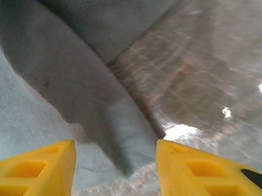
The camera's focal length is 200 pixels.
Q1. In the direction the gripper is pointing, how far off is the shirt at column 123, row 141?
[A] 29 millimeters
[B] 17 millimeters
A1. [B] 17 millimeters

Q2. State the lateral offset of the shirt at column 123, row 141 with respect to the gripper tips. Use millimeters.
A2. right 4 millimeters

